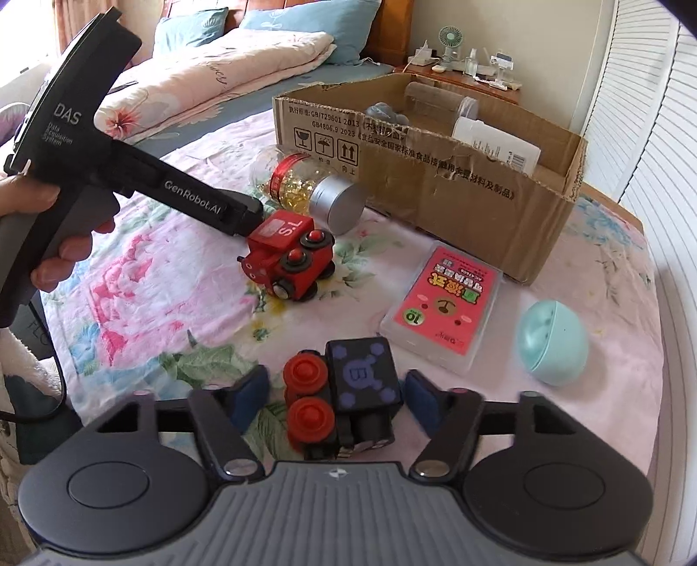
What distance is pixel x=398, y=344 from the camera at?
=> It's 17.8 centimeters away.
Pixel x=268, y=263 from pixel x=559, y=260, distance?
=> About 23.3 centimeters apart.
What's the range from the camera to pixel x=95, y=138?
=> Approximately 11.0 centimeters.
